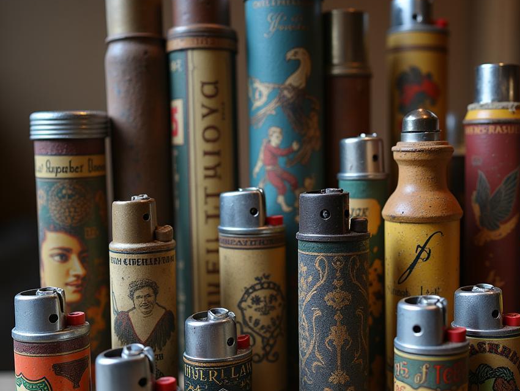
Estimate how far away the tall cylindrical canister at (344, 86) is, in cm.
42.5
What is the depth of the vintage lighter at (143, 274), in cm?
35.7
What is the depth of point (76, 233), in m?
0.394
